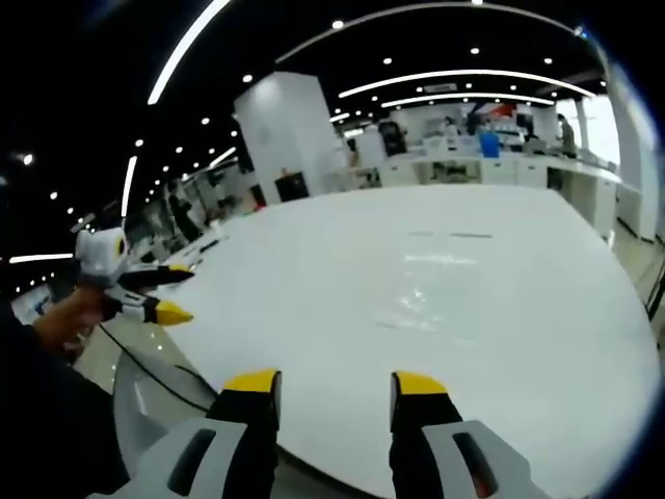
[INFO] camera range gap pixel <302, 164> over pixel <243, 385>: 8 feet.
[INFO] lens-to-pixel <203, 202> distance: 16 feet.
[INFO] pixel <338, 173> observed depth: 9 feet.
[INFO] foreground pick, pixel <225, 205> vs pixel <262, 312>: Pixel <262, 312>.
